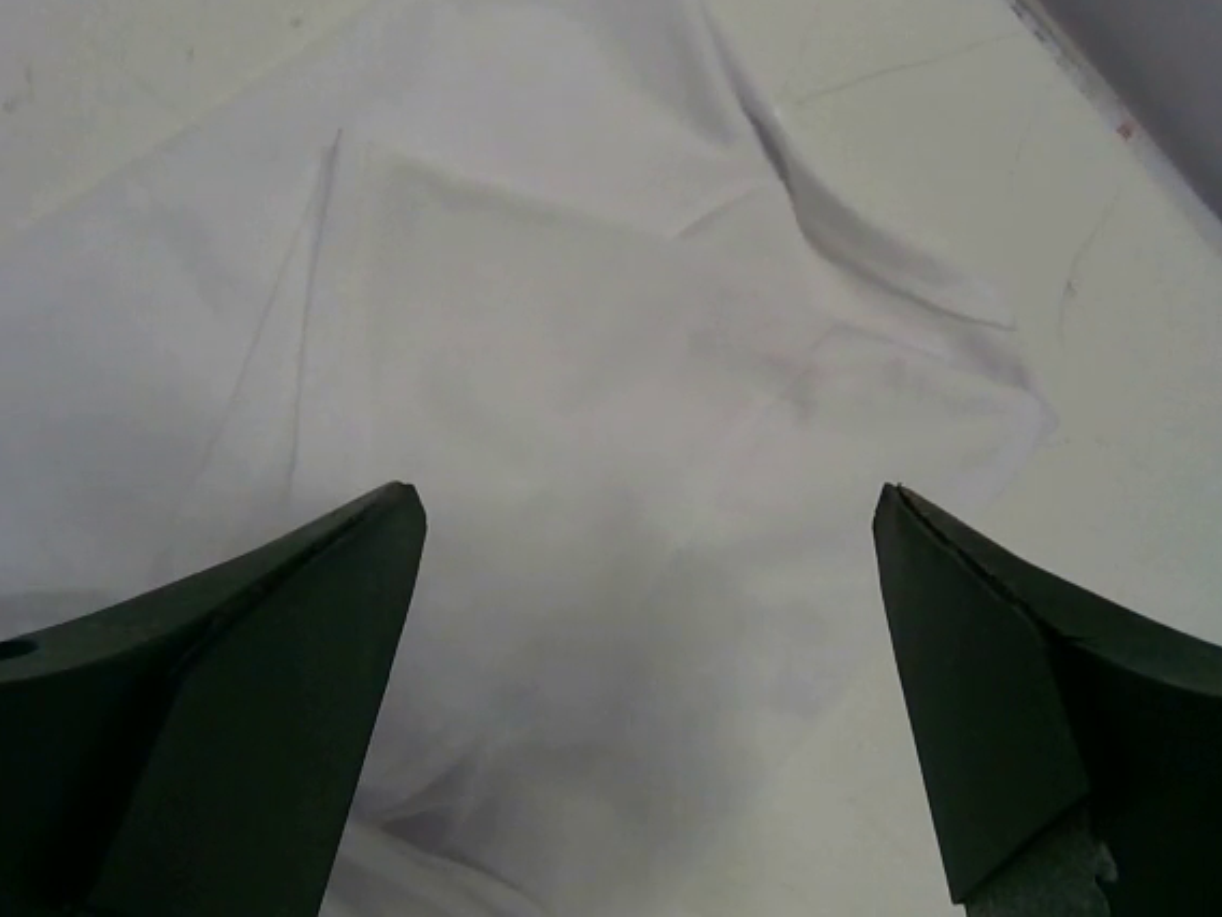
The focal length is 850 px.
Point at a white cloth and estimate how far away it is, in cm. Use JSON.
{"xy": [493, 259], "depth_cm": 22.9}
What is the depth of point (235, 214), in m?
0.208
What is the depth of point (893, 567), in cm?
14.1
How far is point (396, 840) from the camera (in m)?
0.204
